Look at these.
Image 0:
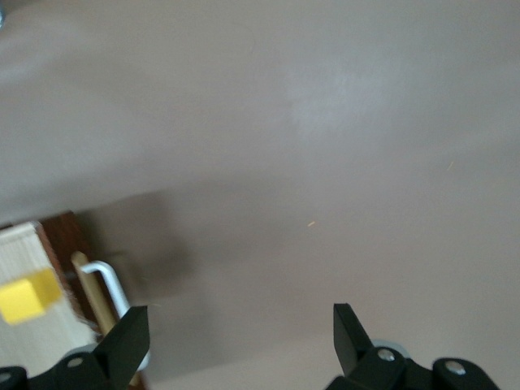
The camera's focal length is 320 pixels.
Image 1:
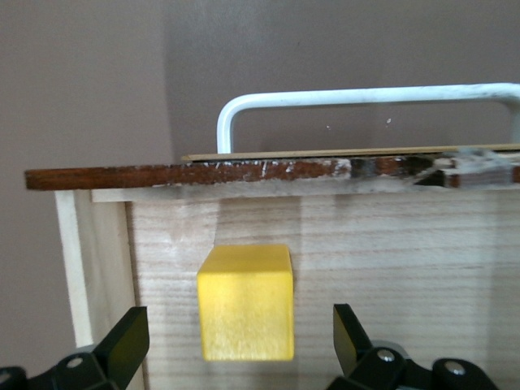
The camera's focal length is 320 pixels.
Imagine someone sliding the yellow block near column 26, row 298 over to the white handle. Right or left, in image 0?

right

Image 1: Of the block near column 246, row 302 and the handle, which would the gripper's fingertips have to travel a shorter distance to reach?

block

